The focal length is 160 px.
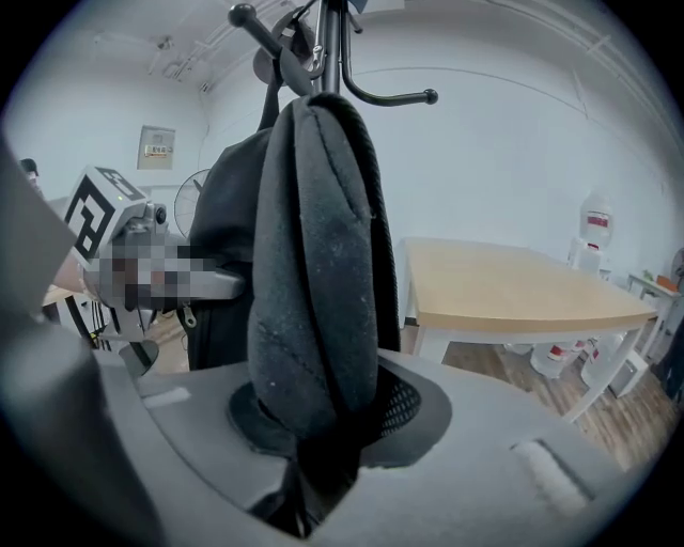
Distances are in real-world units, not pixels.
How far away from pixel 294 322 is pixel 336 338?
0.020 metres

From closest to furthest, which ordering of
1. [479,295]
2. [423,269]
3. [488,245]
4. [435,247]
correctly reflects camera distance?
[479,295]
[423,269]
[435,247]
[488,245]

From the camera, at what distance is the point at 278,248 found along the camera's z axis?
0.064 meters

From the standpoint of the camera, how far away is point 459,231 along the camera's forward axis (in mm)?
960

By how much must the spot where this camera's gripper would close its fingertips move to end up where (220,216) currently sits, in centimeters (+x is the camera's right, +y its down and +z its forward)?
(-10.6, -10.0, 1.8)

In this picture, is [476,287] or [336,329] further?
[476,287]

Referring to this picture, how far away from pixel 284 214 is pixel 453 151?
1318 millimetres

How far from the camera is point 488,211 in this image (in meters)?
0.846

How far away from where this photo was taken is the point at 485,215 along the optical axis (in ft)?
2.831

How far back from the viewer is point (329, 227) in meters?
0.062

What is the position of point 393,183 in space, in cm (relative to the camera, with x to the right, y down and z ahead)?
(35.7, -58.6, 101.7)

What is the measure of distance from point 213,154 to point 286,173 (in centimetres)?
247.1

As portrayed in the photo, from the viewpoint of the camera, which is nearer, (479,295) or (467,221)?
(479,295)

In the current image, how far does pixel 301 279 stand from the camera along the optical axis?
67mm

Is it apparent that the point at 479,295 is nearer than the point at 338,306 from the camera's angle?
No

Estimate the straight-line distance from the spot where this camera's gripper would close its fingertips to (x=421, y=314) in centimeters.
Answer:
17.8

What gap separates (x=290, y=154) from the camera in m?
0.065

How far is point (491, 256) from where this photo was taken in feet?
1.703

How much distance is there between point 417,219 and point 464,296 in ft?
3.009

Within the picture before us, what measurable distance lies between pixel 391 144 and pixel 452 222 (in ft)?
2.254

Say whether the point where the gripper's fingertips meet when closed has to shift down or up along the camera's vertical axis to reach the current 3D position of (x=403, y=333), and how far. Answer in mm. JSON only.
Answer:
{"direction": "down", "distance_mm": 484}

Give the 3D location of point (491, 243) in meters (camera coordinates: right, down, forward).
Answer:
(1.055, -0.173, 0.897)

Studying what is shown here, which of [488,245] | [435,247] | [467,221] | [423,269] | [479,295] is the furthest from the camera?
[467,221]

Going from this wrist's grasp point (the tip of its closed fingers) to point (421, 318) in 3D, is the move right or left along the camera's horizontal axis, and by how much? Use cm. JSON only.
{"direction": "right", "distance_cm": 13.0}

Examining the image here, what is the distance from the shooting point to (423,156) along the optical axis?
89.6 centimetres

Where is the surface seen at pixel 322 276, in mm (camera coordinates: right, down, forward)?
(-8, 4, 65)

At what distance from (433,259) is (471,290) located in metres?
0.243
